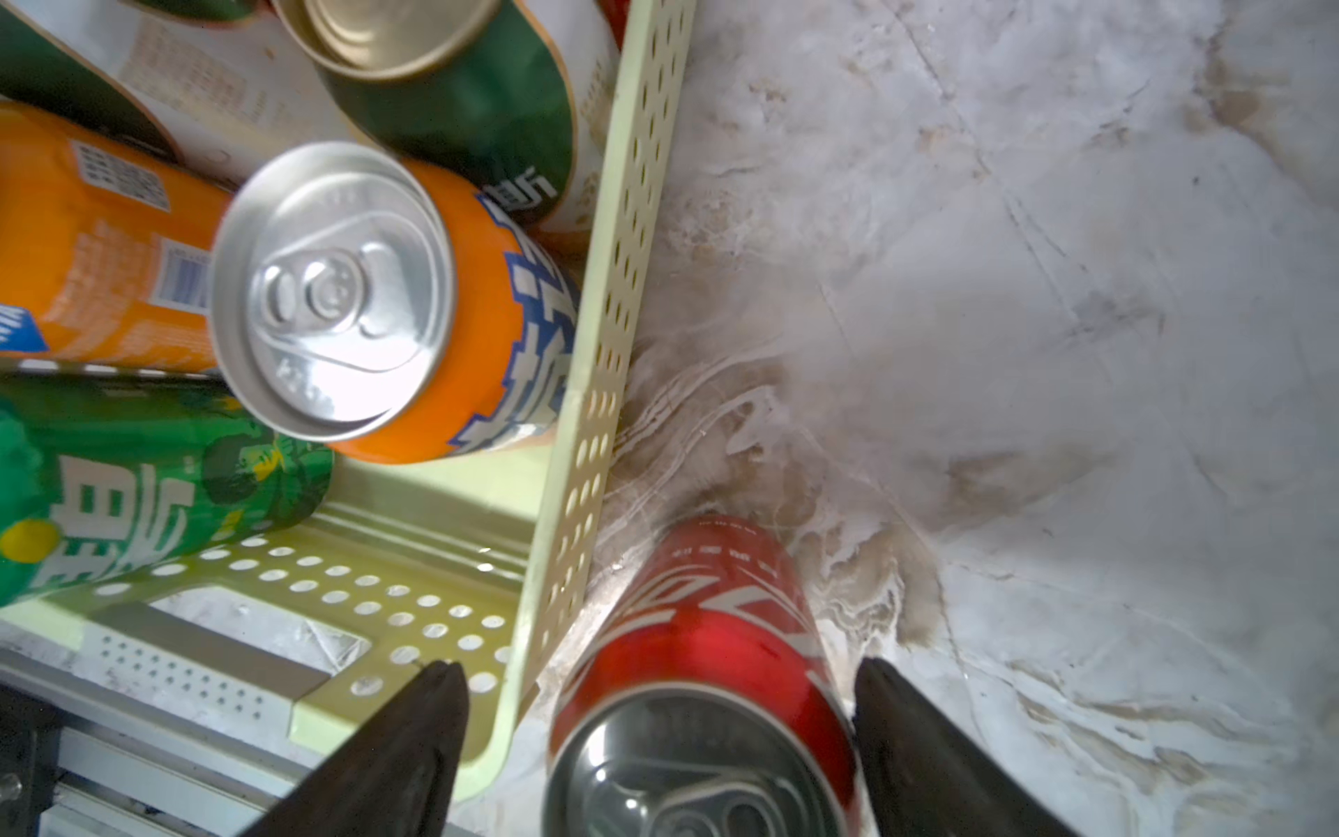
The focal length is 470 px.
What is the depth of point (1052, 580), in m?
0.173
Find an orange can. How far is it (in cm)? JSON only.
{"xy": [109, 222], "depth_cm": 12.6}
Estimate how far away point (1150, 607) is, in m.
0.168
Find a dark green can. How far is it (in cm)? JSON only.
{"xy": [141, 475], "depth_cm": 14.6}
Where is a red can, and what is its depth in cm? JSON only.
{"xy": [699, 739], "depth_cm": 8.0}
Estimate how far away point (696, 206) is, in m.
0.195
